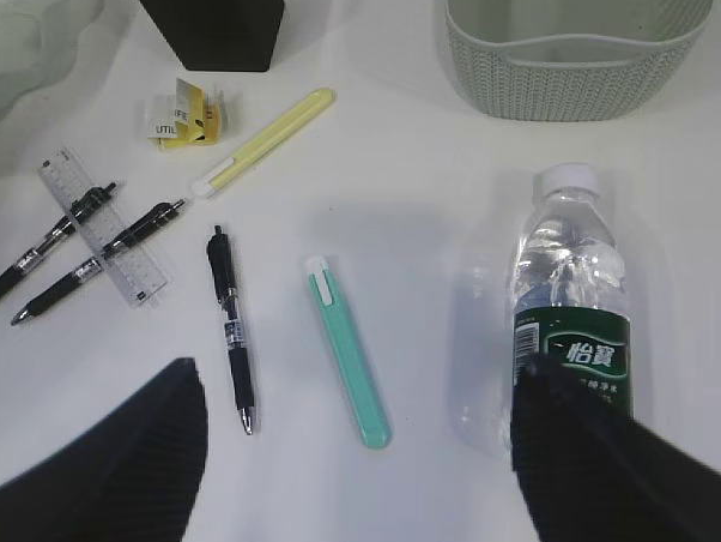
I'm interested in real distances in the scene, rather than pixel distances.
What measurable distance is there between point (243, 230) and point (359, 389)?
0.145 metres

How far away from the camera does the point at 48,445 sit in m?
0.394

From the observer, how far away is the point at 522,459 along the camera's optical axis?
0.114m

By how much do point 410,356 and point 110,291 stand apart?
8.69 inches

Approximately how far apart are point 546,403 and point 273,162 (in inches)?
14.41

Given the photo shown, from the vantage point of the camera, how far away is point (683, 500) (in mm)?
71

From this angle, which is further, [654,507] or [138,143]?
[138,143]

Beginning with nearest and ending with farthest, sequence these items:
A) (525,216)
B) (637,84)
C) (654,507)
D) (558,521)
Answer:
(654,507)
(558,521)
(637,84)
(525,216)

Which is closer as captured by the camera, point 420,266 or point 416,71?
point 420,266

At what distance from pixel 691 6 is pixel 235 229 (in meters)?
0.327

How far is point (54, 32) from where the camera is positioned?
1.685ft

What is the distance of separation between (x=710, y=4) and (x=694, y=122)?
0.095m

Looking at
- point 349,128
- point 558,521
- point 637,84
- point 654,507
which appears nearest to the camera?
point 654,507

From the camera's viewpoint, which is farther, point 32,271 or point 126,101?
point 126,101

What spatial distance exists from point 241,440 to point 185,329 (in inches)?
3.41

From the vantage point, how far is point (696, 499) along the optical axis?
71 millimetres

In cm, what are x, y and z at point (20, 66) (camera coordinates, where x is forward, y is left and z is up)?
(51.0, 29.6, 17.8)

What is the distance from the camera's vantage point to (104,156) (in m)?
0.468

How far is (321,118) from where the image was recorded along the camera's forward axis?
44.5 cm

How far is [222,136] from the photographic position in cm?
45.5

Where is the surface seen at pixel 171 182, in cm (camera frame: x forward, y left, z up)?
(44.8, 14.4, 6.7)

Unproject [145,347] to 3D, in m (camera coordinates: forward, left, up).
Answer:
(0.404, 0.146, -0.052)

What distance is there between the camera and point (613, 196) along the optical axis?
1.253 ft
